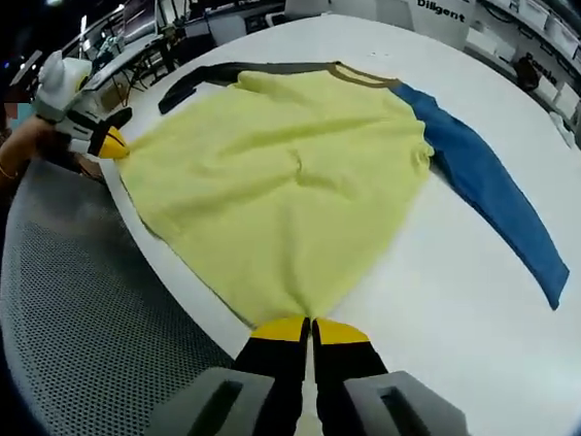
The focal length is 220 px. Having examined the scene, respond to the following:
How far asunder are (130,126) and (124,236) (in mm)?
291

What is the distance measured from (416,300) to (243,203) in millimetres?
177

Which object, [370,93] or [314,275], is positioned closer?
[314,275]

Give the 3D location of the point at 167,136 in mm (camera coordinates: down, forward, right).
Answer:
(-121, 272, -186)

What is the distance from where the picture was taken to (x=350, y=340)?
0.08 metres

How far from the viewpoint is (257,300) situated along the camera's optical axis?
0.509 feet

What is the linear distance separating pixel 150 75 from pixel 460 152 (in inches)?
166.80

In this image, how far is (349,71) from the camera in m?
0.32

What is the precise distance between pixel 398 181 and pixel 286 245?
0.424 feet

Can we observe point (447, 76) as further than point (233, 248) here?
Yes

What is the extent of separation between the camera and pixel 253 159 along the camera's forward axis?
22.7cm

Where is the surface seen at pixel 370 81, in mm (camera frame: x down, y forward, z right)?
(-235, 302, 133)

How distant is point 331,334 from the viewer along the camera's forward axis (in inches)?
3.46

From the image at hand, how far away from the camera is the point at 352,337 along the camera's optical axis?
3.29 inches

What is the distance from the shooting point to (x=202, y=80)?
0.38 meters

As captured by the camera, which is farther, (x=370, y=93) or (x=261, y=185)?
(x=370, y=93)

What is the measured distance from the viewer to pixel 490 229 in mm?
164

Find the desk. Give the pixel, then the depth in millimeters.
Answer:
[457, 301], 139 millimeters
